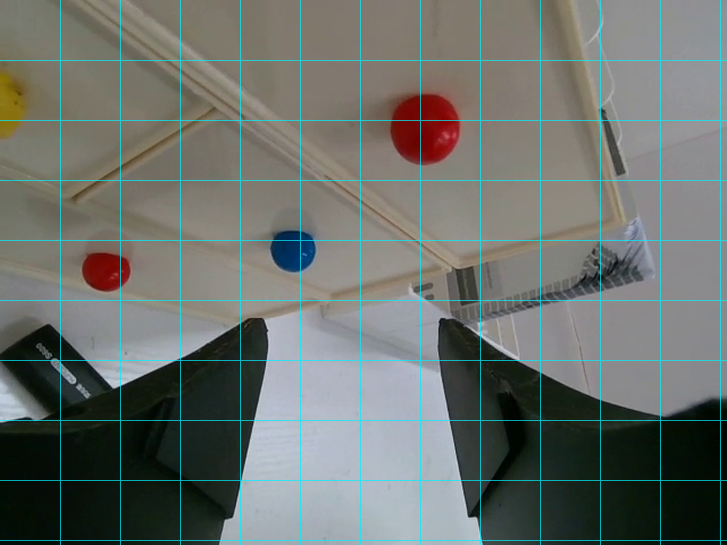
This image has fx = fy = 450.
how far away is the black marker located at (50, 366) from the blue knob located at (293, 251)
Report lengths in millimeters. 122
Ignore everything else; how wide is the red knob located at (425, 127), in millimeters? 19
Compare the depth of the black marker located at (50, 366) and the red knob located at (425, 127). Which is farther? black marker
